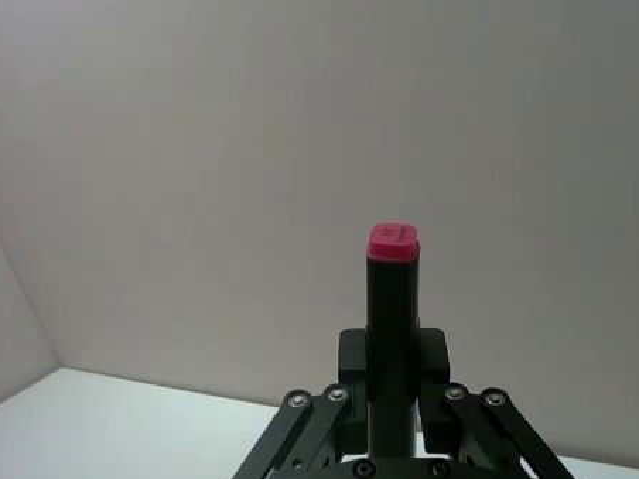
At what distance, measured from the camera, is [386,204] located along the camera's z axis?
39.3 cm

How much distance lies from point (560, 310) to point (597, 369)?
0.150ft

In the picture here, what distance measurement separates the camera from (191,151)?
502 millimetres

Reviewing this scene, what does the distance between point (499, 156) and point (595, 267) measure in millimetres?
87

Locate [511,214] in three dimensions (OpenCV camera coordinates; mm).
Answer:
(119, -16, 338)

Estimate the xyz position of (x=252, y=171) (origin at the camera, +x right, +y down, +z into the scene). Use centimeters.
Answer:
(-5.5, -5.6, 46.4)

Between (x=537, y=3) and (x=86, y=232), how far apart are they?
22.64 inches

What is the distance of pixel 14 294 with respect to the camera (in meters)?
0.89

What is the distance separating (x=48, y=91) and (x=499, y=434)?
611mm

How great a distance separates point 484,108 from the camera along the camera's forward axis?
1.049ft

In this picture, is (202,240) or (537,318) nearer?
(537,318)

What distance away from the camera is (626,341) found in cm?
32.5

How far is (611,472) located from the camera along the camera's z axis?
35.8 centimetres

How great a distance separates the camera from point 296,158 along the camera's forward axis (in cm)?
42.8

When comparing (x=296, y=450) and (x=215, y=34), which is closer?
(x=296, y=450)

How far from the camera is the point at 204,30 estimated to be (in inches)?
17.02

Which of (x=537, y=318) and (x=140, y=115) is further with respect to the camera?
(x=140, y=115)

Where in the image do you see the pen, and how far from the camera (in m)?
(395,297), 0.150 m
